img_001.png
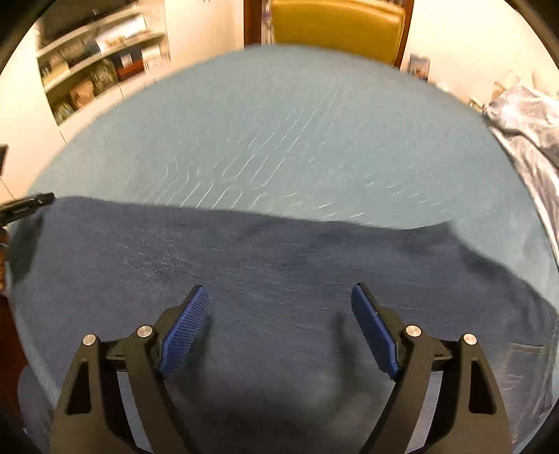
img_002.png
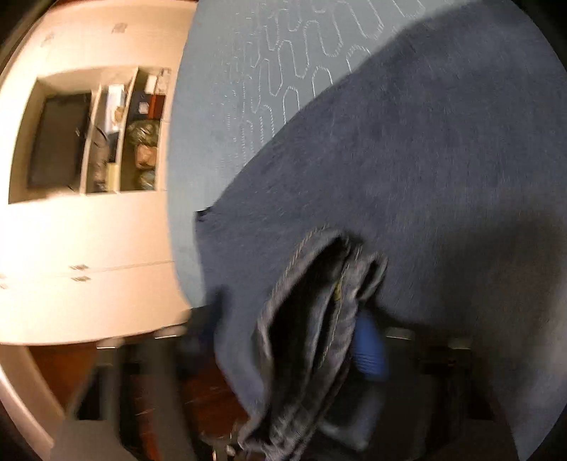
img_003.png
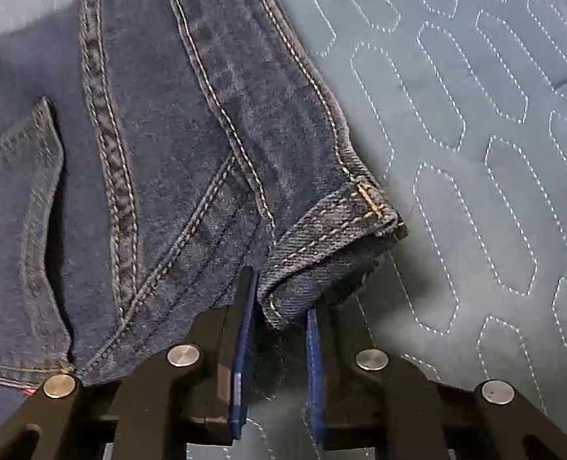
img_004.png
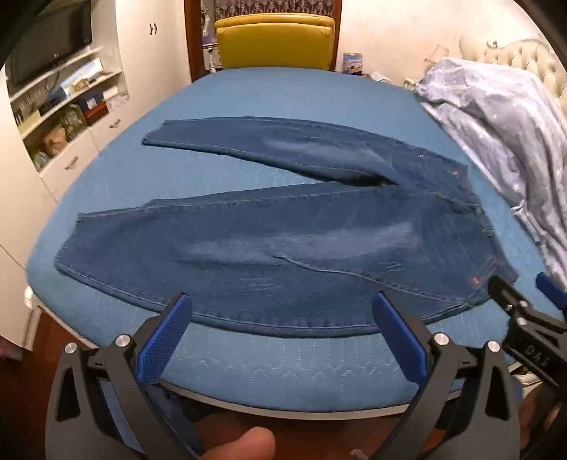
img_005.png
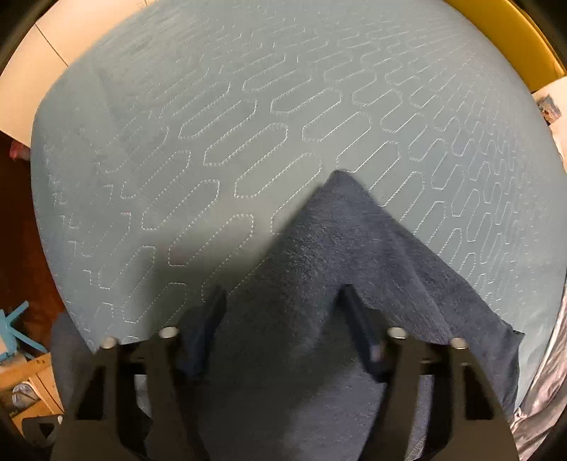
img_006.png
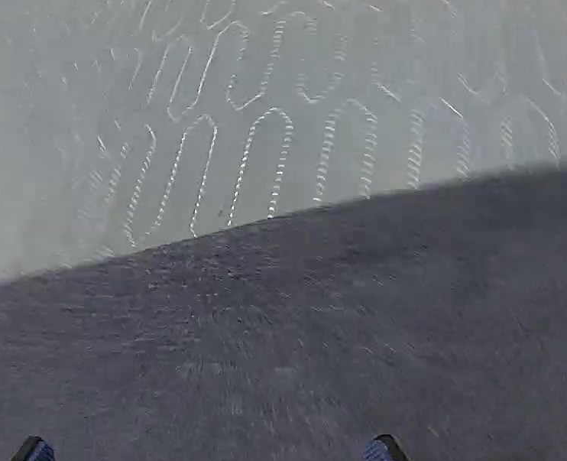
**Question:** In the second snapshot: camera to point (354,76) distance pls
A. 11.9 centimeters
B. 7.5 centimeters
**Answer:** A

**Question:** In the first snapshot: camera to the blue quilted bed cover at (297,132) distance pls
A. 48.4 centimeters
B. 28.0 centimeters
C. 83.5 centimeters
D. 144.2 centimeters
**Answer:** B

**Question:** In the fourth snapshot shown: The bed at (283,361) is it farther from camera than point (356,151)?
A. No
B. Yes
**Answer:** A

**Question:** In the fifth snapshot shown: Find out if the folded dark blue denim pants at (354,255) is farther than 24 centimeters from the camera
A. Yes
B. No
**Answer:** B

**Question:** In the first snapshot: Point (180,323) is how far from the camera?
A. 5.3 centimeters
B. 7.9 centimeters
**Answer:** B

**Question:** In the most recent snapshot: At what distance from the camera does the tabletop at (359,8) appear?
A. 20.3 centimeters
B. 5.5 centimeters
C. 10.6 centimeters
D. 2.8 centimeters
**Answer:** A

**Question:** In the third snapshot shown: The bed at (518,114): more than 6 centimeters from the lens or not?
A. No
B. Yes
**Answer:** B

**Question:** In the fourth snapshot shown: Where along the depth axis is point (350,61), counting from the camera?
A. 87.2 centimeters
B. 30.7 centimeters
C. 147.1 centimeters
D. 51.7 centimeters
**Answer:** C

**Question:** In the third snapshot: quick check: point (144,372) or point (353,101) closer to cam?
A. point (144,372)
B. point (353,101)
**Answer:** A

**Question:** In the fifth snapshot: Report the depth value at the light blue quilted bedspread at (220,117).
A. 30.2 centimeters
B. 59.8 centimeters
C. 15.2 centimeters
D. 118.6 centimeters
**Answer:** C

